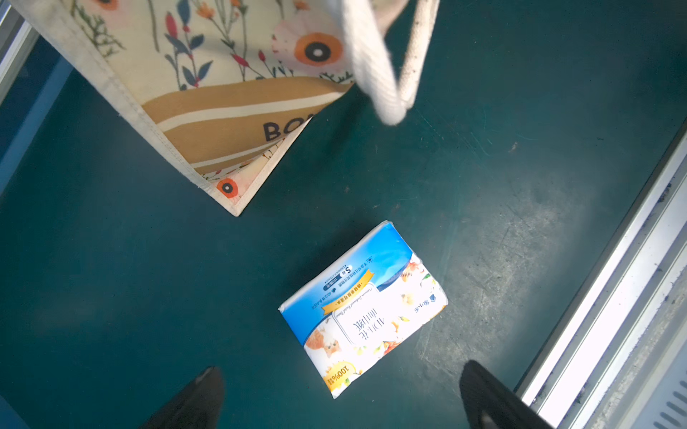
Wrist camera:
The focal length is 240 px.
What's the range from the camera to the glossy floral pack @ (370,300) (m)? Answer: 0.21 metres
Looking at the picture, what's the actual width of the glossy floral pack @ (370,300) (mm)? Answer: 87 millimetres
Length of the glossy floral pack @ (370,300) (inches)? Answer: 5 inches
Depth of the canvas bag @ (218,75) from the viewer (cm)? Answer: 14 centimetres
